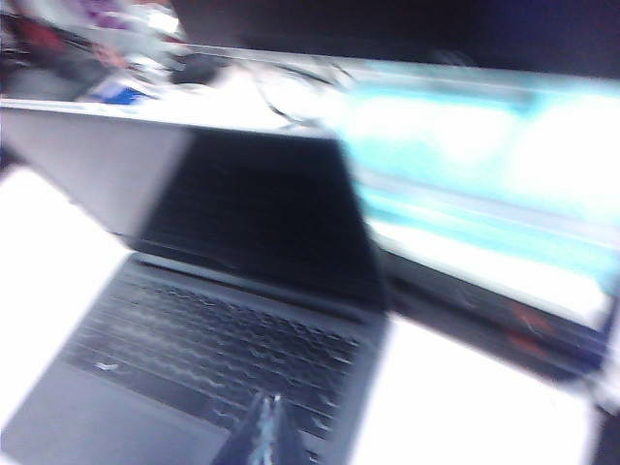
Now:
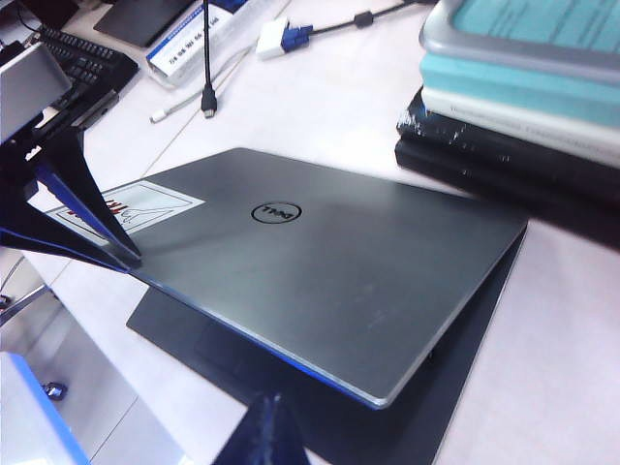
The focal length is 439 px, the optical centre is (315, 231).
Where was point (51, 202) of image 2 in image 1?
out of view
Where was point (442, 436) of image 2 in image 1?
out of view
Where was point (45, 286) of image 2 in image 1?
out of view
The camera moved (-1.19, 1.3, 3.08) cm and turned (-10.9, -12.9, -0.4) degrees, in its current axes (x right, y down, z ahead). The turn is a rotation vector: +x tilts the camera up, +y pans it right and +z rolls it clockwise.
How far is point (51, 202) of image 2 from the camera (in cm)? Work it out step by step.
Same point in image 1: out of view, so can't triangulate
Depth ~ 62.6 cm
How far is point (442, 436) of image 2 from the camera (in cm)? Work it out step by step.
Same point in image 1: out of view, so can't triangulate
Depth ~ 29.8 cm
